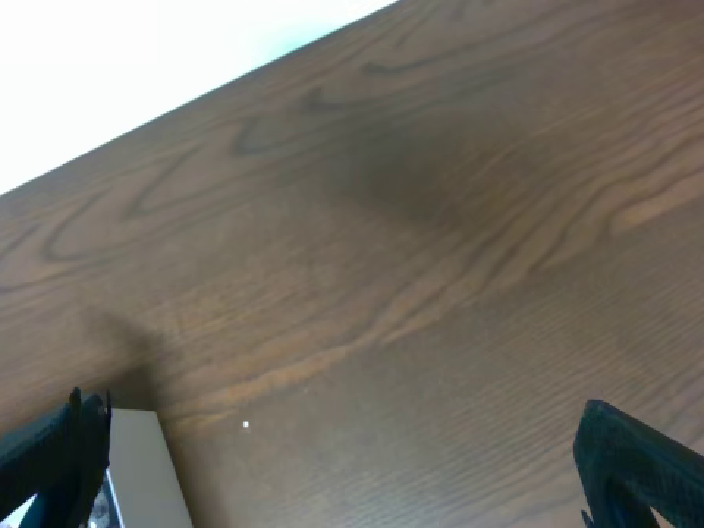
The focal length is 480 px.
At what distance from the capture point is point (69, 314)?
1.575 feet

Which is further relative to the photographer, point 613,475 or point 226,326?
point 226,326

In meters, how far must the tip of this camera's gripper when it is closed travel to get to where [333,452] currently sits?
0.325

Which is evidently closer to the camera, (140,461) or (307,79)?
(140,461)

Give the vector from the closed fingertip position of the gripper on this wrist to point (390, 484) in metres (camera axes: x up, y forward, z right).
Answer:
(-0.142, 0.286, 0.034)

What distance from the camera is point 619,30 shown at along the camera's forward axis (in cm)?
48.4

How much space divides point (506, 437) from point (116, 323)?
1.235 feet

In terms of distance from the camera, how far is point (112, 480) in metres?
0.330

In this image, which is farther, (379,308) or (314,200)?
(314,200)

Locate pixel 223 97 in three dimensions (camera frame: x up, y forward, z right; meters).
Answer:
(0.191, 0.540, -0.147)

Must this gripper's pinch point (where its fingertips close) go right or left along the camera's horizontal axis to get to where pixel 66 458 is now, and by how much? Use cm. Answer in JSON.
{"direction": "left", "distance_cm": 4.8}

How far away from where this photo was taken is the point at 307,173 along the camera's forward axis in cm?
48.8

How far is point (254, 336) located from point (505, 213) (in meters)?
0.257

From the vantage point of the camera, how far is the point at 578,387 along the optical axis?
382 millimetres

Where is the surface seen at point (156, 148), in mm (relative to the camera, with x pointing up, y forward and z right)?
(131, 532, -222)

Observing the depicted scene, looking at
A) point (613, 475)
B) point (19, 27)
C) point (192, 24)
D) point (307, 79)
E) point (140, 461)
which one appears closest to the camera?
point (613, 475)

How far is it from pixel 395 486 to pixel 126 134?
47.4cm

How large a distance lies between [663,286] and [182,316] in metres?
0.428

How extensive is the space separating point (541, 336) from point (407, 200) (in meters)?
0.172

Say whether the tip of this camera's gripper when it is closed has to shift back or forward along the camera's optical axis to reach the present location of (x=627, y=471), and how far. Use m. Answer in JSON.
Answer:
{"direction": "back", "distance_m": 0.017}

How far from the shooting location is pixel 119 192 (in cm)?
52.0

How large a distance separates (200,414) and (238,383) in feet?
0.143

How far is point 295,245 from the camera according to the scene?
0.463 m

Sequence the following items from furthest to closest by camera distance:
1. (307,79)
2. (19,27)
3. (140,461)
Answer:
(307,79), (19,27), (140,461)

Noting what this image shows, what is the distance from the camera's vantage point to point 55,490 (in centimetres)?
7.9

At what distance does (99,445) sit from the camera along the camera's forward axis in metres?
0.093

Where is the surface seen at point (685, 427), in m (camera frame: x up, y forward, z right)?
(-0.123, 0.361, 0.251)
